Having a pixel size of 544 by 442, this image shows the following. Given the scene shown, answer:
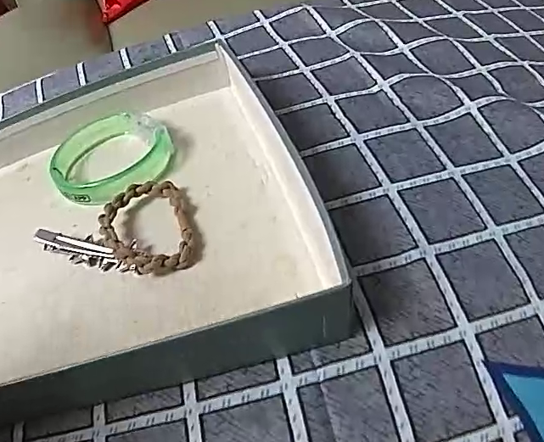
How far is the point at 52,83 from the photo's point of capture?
411 millimetres

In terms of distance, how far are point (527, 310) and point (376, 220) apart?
8.3 cm

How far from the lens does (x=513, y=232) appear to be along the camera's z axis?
0.235 meters

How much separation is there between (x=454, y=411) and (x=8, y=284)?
224 mm

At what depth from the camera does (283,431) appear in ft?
0.596

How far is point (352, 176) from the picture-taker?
271 mm

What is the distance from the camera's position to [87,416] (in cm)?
19.3

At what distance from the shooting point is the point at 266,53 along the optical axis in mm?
377

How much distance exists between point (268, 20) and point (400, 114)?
16.2 cm

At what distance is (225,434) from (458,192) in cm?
16.5

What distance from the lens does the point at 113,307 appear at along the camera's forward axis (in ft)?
0.750

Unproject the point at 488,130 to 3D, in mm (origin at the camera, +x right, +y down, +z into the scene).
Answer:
(129, -57, 286)

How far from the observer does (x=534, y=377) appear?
0.606 feet

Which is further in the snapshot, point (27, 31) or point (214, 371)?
point (27, 31)

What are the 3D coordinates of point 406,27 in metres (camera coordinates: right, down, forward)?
(0.112, -0.150, 0.378)

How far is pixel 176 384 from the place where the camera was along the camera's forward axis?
201 millimetres

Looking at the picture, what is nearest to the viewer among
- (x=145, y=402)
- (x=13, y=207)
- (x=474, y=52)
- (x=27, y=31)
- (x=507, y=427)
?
(x=507, y=427)

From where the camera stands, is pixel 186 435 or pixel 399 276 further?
pixel 399 276

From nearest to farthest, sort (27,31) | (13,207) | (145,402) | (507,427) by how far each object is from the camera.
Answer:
1. (507,427)
2. (145,402)
3. (13,207)
4. (27,31)

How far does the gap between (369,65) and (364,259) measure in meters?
0.164

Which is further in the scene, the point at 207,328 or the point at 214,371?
the point at 214,371

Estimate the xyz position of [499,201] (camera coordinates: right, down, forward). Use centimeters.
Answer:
(11.7, -1.6, 24.9)

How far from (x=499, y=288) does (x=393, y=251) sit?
0.169 ft
